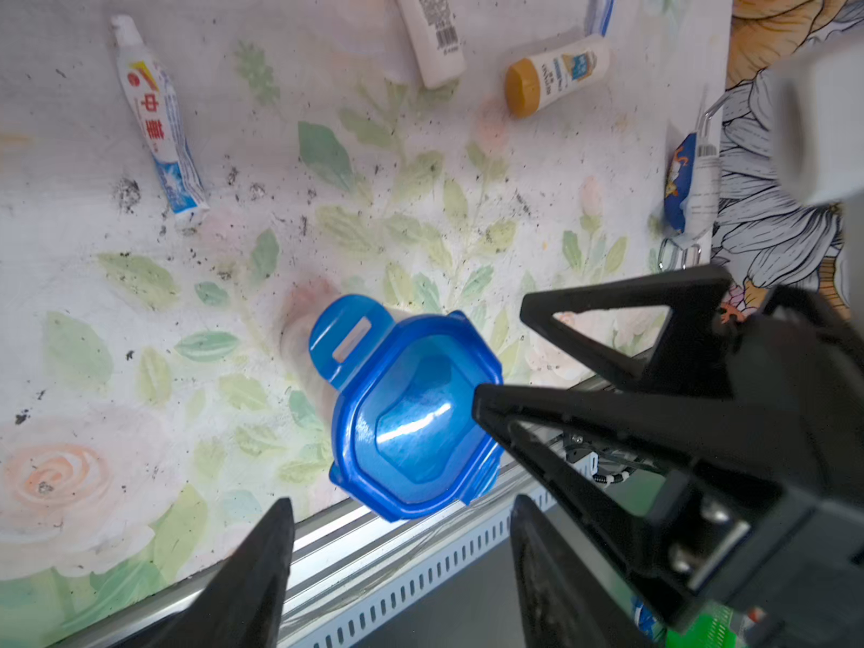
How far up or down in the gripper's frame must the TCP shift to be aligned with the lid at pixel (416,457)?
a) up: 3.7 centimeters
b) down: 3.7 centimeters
b
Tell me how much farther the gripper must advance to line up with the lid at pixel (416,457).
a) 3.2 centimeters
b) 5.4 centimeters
b
